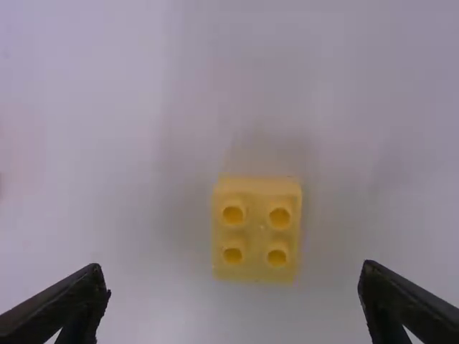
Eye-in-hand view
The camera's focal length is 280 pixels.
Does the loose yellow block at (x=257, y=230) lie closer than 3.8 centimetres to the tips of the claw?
yes
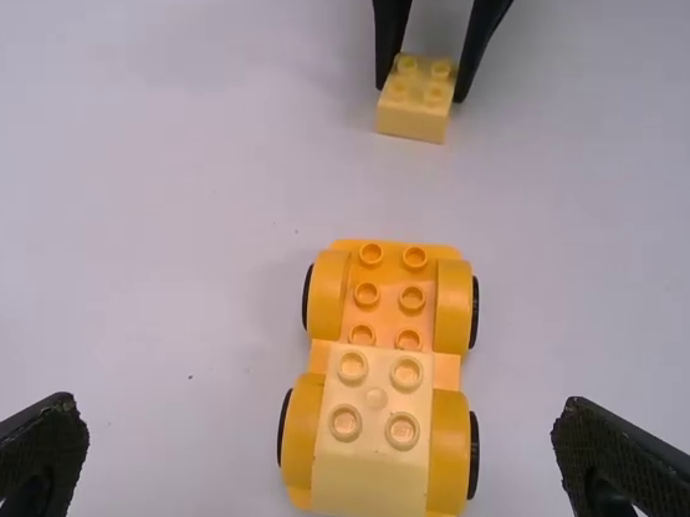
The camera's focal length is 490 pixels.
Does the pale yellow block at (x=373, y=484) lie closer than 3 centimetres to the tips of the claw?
no
